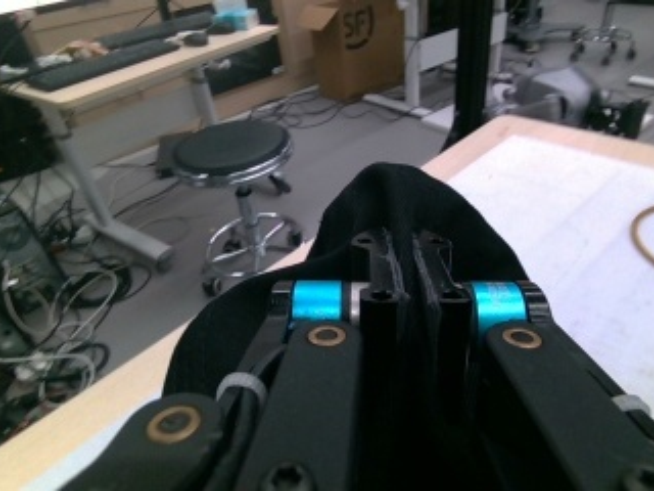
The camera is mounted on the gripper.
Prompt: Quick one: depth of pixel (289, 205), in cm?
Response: 178.7 cm.

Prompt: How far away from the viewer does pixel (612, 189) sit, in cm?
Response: That's 54.8 cm.

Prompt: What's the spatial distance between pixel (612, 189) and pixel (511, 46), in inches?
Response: It's about 123.7 in.

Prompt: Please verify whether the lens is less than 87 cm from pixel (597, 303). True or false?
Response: True

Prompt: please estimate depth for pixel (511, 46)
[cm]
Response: 317.8 cm from the camera.

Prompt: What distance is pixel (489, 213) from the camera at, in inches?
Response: Roughly 21.2 in from the viewpoint.

